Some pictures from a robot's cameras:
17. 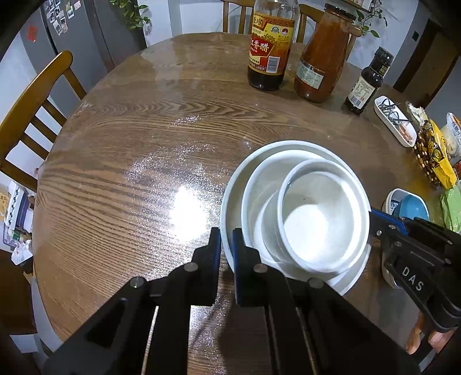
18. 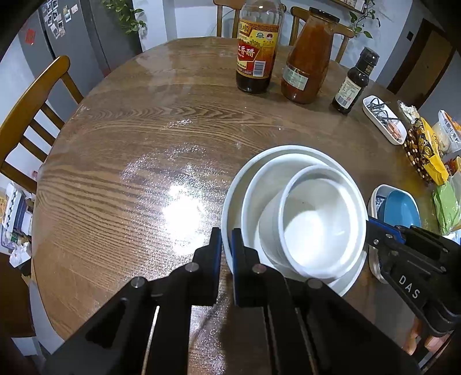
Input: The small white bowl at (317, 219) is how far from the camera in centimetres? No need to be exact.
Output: 14
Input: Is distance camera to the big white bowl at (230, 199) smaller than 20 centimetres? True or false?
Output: true
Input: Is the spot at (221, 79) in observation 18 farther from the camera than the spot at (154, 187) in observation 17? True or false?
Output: true
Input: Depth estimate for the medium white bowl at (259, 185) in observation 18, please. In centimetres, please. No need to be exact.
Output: 12
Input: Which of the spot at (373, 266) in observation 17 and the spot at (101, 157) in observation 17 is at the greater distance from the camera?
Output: spot at (101, 157) in observation 17
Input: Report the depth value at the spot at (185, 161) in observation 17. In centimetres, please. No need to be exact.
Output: 20
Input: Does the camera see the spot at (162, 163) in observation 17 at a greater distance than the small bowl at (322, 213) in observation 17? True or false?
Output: true
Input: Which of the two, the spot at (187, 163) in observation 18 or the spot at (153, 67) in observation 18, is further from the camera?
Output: spot at (153, 67) in observation 18
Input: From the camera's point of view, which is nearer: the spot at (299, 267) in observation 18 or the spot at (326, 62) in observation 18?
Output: spot at (299, 267) in observation 18
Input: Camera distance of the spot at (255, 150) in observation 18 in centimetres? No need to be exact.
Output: 23
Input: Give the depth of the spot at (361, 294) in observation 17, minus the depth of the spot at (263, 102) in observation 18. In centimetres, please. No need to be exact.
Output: -13
